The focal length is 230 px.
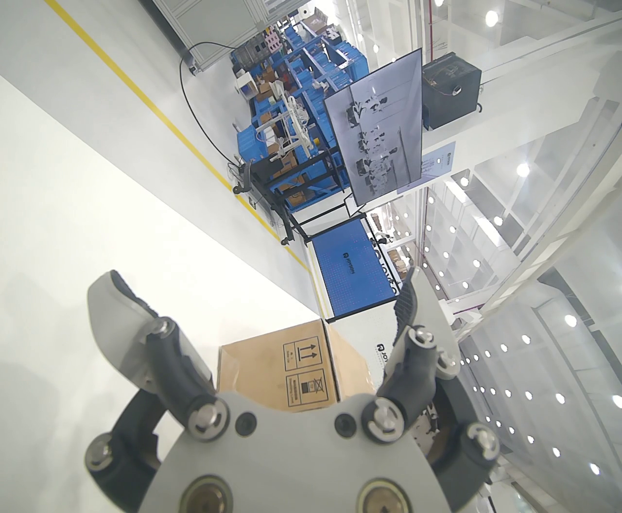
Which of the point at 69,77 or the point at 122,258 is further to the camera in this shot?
the point at 69,77

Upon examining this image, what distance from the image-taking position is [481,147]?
3150 mm

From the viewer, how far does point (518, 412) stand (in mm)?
5348

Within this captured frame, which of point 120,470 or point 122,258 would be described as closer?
point 120,470

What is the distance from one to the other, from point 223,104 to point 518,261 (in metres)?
5.931

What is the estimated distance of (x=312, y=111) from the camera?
3277 millimetres

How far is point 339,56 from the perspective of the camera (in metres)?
3.792

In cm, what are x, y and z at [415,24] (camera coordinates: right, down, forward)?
(206.1, -413.2, 372.2)

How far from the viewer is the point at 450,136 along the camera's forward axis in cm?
297.6

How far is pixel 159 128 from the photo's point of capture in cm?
148.7

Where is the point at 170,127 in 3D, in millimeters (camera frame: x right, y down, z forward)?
(-910, -958, 1626)

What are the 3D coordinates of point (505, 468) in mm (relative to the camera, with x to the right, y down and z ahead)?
(4758, 4753, 4689)

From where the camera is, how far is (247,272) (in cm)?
50.5

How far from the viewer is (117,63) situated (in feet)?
4.291

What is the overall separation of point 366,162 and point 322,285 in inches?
75.43

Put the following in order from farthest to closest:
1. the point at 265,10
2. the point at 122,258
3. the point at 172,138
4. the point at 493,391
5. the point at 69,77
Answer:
the point at 493,391
the point at 265,10
the point at 172,138
the point at 69,77
the point at 122,258

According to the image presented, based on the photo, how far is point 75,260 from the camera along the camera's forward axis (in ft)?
0.641

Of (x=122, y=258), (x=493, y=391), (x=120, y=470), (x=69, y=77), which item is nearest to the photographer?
(x=120, y=470)

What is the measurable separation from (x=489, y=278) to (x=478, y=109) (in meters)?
3.841

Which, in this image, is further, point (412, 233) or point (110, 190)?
point (412, 233)

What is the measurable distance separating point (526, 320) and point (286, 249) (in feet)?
19.014

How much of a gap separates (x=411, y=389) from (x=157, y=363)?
7.5 centimetres

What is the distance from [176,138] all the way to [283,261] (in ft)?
5.216
